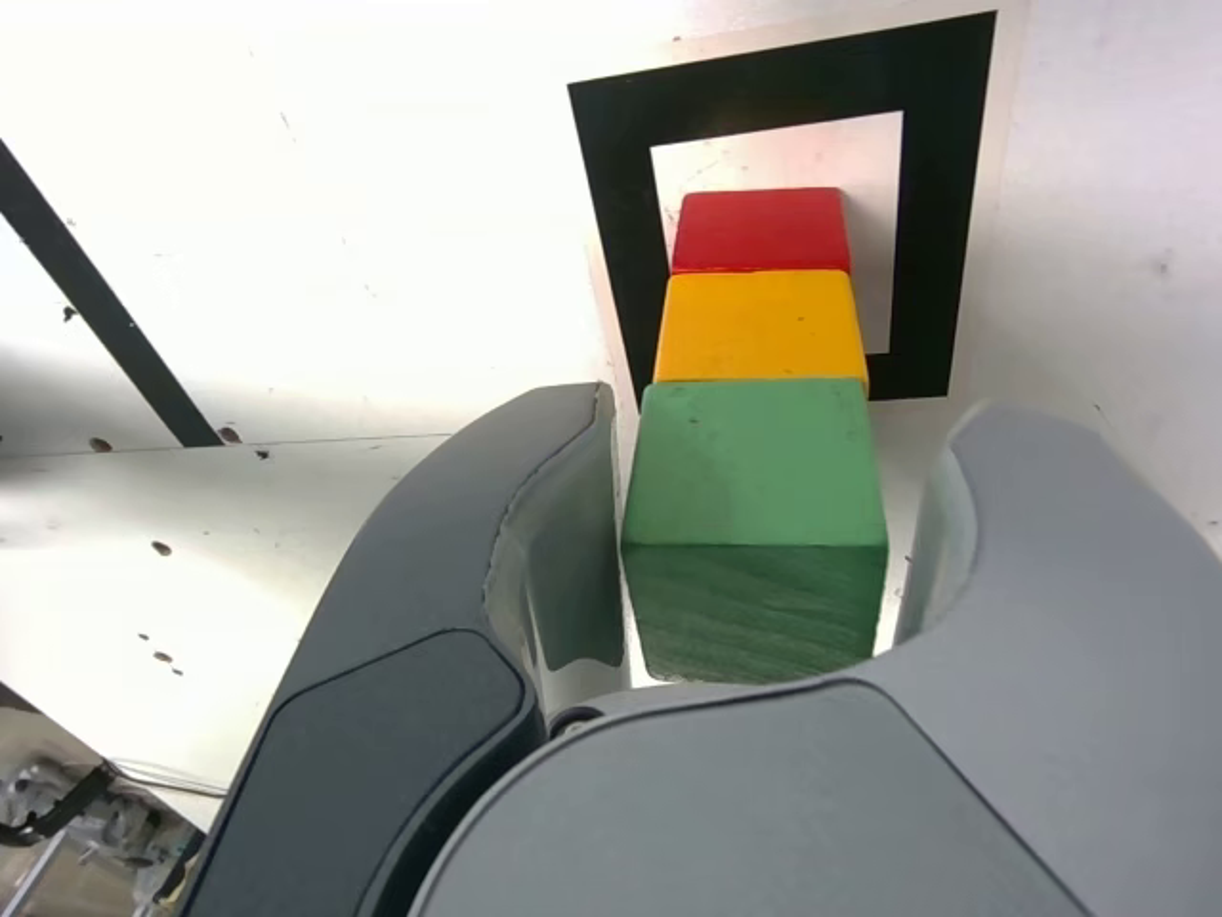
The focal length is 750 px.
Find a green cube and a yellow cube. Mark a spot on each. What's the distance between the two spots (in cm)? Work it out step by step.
Green cube: pixel (753, 524), depth ≈ 10.6 cm
Yellow cube: pixel (766, 323), depth ≈ 14.5 cm
Offset in the image plane ≈ 3.7 cm
Depth offset = 14.5 - 10.6 = 3.9 cm
Straight-line distance = √(offset in the image plane² + depth offset²) = √(3.7² + 3.9²) = 5.4 cm
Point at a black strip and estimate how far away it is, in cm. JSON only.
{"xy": [35, 220], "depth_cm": 23.5}
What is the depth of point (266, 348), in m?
0.26
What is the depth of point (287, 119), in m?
0.20
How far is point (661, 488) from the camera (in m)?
0.11
